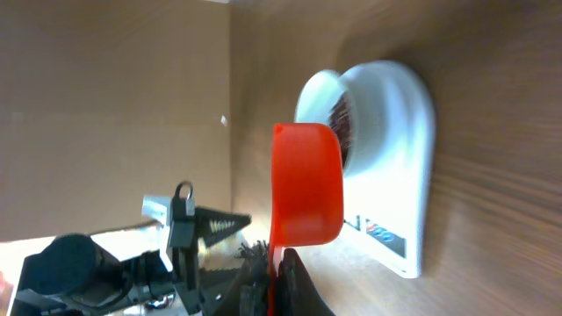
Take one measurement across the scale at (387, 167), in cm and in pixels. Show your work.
True span ≈ 19.8 cm
Opposite edges: (346, 72), (422, 241)
Span in the image = √((422 − 346)² + (241 − 72)²) = 185 px
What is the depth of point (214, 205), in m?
1.144
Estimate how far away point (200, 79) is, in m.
1.026
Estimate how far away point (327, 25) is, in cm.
43.4
